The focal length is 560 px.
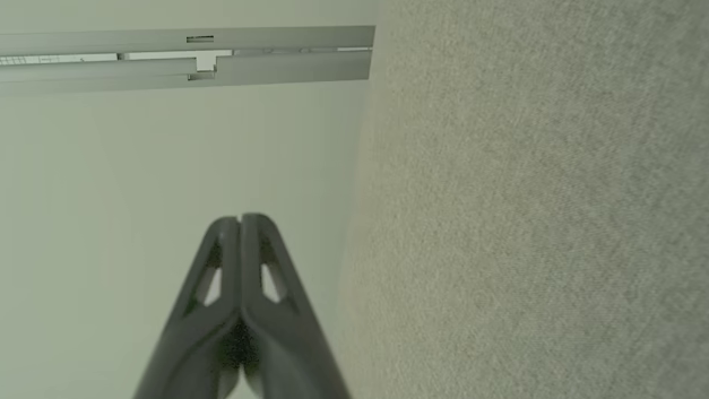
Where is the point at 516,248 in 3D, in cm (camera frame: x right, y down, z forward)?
(6.3, 1.9, 24.5)

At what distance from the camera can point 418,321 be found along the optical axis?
0.339 meters

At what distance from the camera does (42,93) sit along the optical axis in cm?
59.6

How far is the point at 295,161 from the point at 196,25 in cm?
22.3

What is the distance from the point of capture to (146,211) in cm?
72.7

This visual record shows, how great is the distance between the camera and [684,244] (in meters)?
0.172

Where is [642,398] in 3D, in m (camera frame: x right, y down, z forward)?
(0.084, 0.059, 0.188)

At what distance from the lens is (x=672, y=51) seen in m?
0.172

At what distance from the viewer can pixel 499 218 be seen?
0.255 meters

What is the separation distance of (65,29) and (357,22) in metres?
0.341

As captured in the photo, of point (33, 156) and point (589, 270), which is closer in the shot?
point (589, 270)

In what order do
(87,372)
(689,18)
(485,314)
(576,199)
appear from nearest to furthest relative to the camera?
(689,18)
(576,199)
(485,314)
(87,372)

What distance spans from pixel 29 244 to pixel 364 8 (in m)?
0.544

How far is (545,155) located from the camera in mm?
224

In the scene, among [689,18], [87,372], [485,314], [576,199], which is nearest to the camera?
[689,18]

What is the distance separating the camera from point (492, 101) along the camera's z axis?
0.841ft

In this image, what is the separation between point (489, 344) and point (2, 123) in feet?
2.007

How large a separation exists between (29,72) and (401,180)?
0.474 meters

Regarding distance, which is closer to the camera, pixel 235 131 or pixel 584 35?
pixel 584 35

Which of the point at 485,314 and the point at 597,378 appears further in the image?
the point at 485,314

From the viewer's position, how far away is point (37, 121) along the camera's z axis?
618 millimetres

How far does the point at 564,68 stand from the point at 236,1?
48.6cm

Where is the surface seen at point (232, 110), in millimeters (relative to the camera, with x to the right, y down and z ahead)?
(-151, -112, 682)
